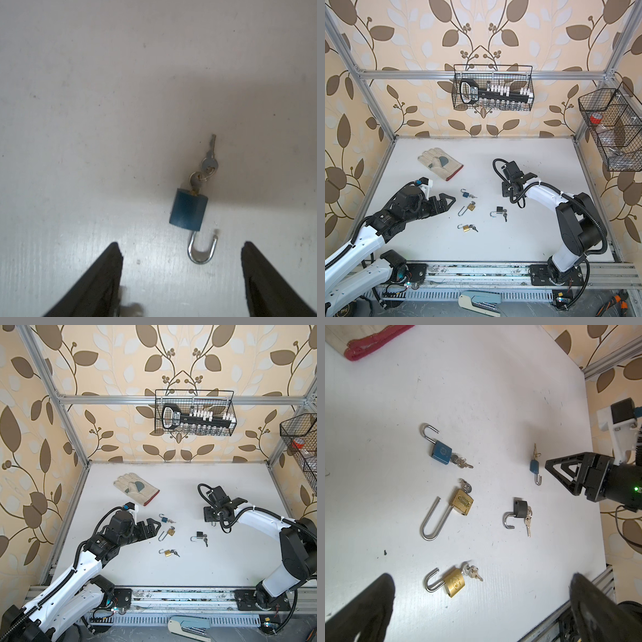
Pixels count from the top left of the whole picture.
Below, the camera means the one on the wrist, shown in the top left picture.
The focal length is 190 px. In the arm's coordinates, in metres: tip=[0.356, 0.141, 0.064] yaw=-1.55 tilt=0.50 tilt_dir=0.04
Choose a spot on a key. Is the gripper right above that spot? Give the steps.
Key: pixel (195, 181)
Where the gripper would land: (180, 219)
Gap right in the picture: about 0.012 m
Gap up in the picture: about 0.027 m
Picture right, in the arm's axes = (cos(yaw), sin(yaw)) = (cos(-1.55), sin(-1.55)) = (0.021, -1.000)
Picture up, in the arm's axes = (-sin(yaw), cos(yaw)) = (1.000, 0.021)
Move = gap right * picture right + gap up * picture up = 0.012 * (0.021, -1.000) + 0.027 * (1.000, 0.021) = (0.027, -0.011) m
Target = tip + move = (0.356, 0.141) + (0.027, -0.011) = (0.383, 0.130) m
Length of the move = sqrt(0.027^2 + (-0.011)^2) = 0.029 m
Lined up (within 0.02 m)? 0.029 >= 0.02, so no
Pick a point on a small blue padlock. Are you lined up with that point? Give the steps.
Small blue padlock: pixel (188, 208)
Where the gripper would land: (180, 219)
Gap right in the picture: about 0.005 m
Gap up in the picture: about 0.008 m
Picture right, in the arm's axes = (cos(yaw), sin(yaw)) = (cos(-1.55), sin(-1.55)) = (0.021, -1.000)
Picture up, in the arm's axes = (-sin(yaw), cos(yaw)) = (1.000, 0.021)
Move = gap right * picture right + gap up * picture up = 0.005 * (0.021, -1.000) + 0.008 * (1.000, 0.021) = (0.008, -0.005) m
Target = tip + move = (0.356, 0.141) + (0.008, -0.005) = (0.364, 0.136) m
Length of the move = sqrt(0.008^2 + (-0.005)^2) = 0.009 m
Lined up (within 0.02 m)? 0.009 < 0.02, so yes
